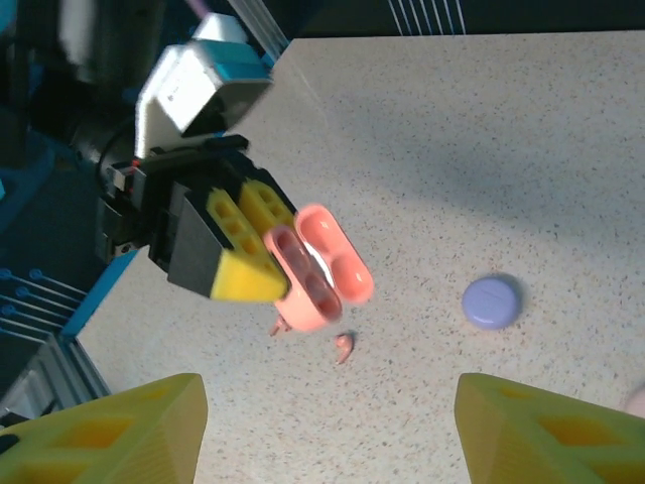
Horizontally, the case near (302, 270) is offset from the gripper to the left.
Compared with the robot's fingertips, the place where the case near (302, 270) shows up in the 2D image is higher.
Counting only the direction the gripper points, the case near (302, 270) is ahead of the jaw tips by 11.4 cm.
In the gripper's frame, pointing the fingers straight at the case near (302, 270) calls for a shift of 1.3 cm left and 3.2 cm down.
